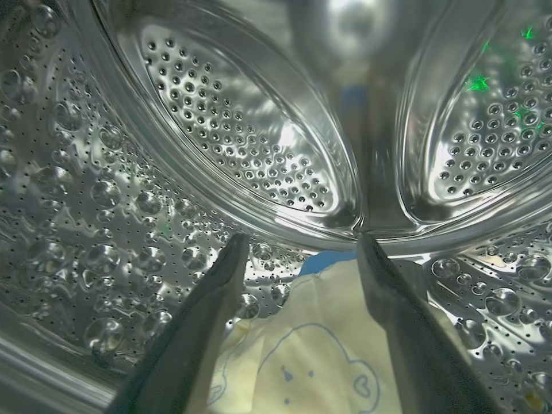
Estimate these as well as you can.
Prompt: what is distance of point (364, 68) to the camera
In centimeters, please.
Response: 23.1cm

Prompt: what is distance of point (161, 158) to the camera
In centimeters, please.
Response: 30.0cm

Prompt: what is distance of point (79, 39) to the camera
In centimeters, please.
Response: 23.2cm

